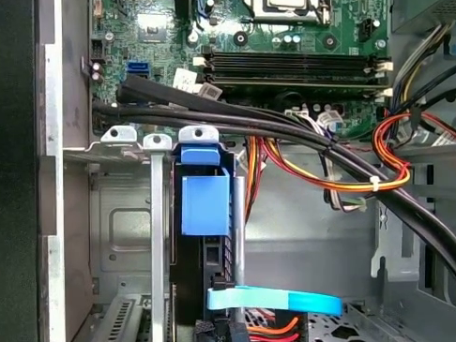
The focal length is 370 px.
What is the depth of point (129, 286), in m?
0.312
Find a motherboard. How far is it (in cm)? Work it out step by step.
Location: (281, 35)
Edge pixels: (91, 48), (387, 48)
Size in pixels = 387 - 91 = 296 px
True size ≈ 24.4 cm
Depth = focal length × true size / size in pixels = 370 × 24.4 / 296 = 30.5 cm
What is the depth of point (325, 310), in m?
0.162
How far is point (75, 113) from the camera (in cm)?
25.5
